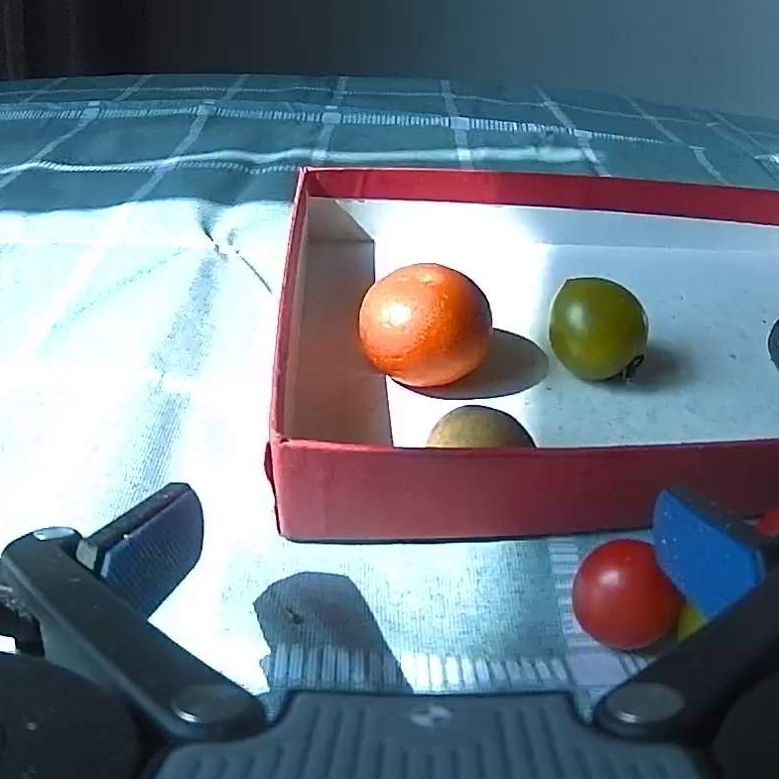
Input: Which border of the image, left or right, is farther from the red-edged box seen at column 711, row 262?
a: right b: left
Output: b
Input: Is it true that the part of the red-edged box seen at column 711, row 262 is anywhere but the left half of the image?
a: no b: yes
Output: b
